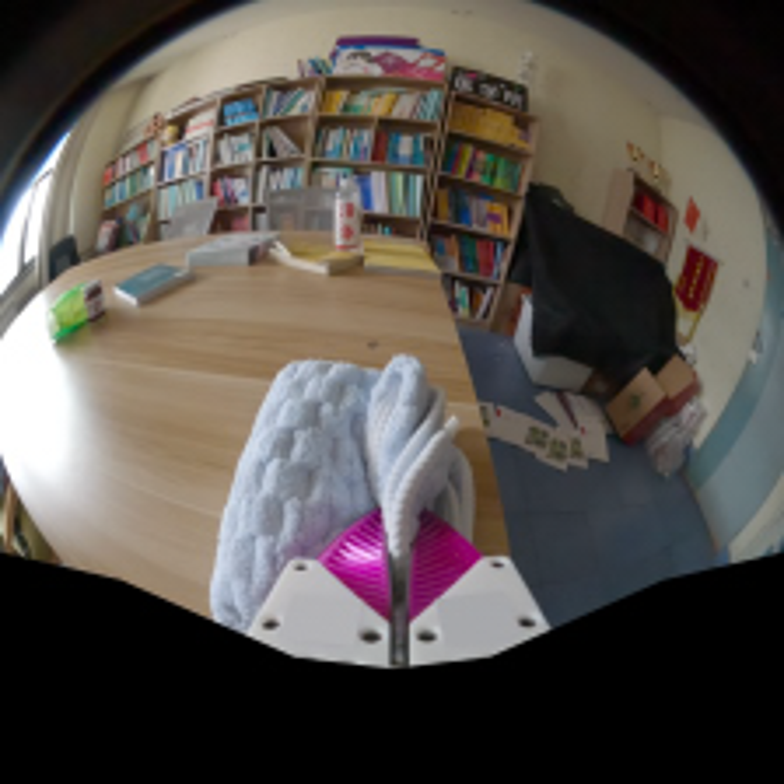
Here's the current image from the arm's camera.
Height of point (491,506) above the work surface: 0mm
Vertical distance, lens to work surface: 221mm
